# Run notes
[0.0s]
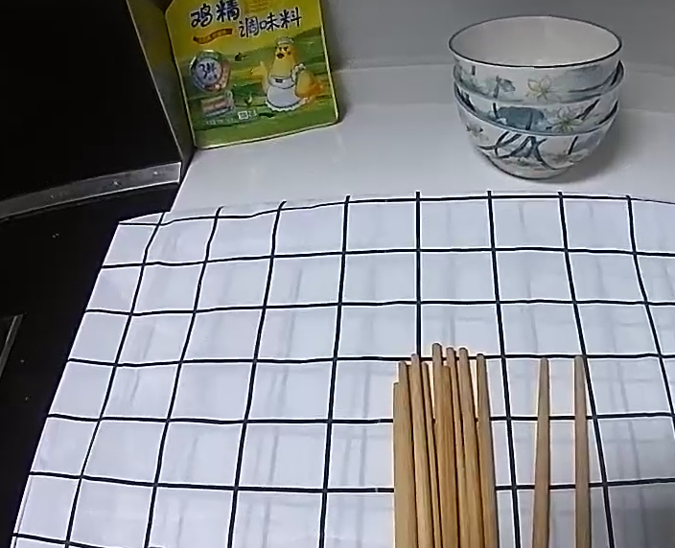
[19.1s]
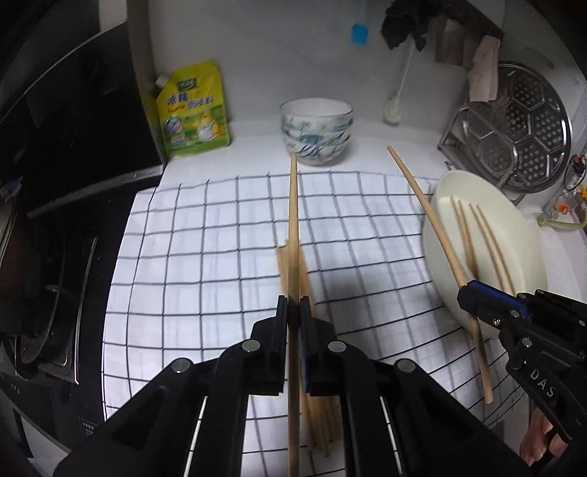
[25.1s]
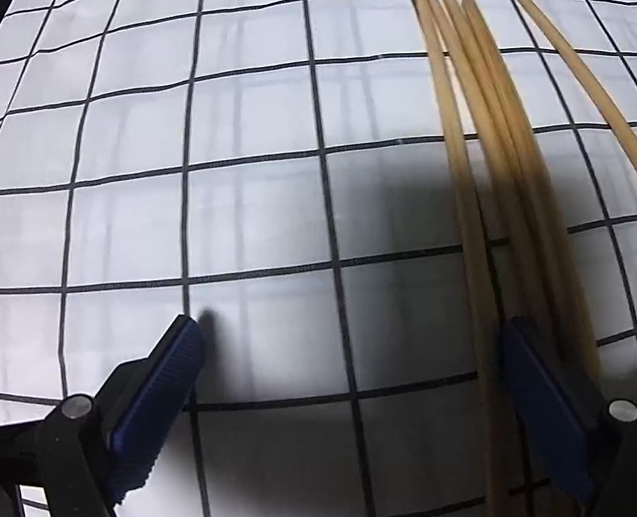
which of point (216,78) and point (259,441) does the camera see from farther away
Point (216,78).
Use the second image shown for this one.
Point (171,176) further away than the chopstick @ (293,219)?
Yes.
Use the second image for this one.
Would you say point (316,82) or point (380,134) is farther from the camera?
Point (380,134).
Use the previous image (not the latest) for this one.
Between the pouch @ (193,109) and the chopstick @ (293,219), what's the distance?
343 mm.
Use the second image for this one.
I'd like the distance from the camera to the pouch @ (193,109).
328 mm.
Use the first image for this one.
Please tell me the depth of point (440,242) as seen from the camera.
377 mm.
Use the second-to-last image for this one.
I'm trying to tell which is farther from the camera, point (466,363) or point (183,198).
Point (183,198).
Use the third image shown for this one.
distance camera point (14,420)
119 mm.
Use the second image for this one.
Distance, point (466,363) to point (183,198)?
472 mm.
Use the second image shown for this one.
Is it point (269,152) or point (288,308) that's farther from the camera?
Point (269,152).
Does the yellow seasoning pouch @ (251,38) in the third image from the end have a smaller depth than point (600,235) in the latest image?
No.
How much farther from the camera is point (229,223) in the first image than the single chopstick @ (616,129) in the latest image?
281 mm.
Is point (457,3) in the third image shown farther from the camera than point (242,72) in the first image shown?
No.
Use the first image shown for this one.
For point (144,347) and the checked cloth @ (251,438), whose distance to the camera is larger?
Point (144,347).
